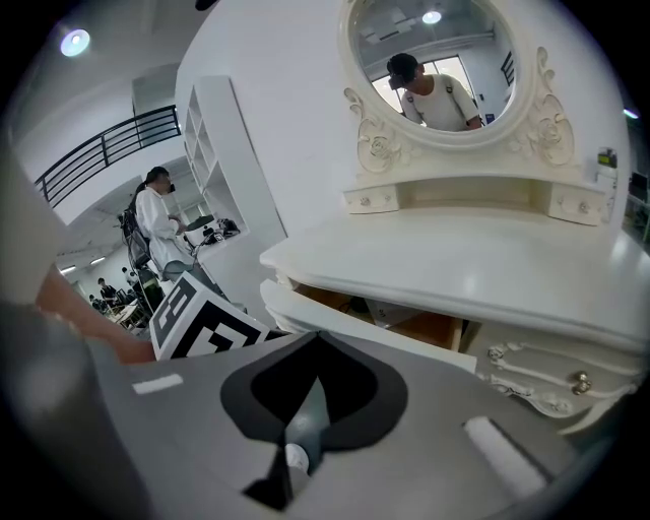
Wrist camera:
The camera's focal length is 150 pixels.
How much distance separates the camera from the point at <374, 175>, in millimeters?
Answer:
About 464 millimeters from the camera.
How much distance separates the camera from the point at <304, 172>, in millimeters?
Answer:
About 689 millimeters from the camera.
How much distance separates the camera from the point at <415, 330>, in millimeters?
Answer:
About 233 millimeters from the camera.
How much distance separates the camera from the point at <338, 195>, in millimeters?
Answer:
About 634 millimeters from the camera.
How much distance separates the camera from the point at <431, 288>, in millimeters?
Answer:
About 147 millimeters from the camera.
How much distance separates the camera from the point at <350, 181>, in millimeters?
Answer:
About 556 millimeters from the camera.
